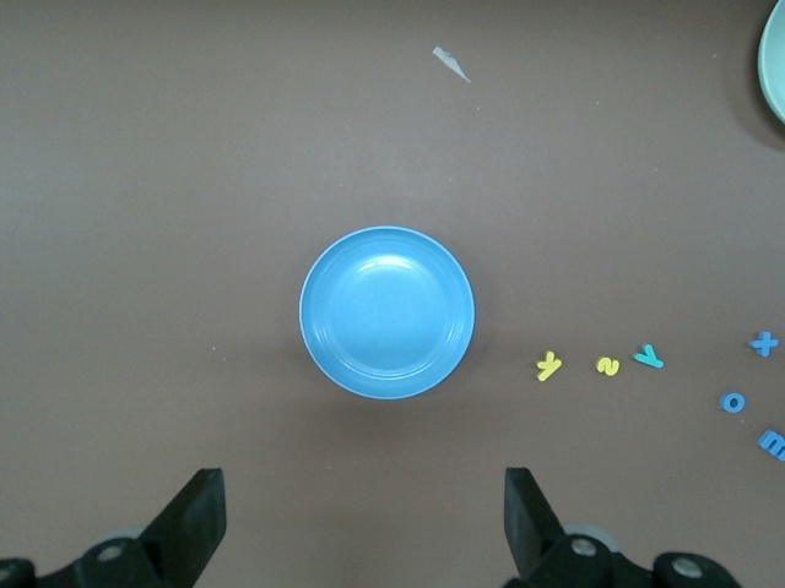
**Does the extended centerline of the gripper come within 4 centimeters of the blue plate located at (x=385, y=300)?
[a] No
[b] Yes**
[b] Yes

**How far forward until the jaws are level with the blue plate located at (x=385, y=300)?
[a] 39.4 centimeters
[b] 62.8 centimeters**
[a] 39.4 centimeters

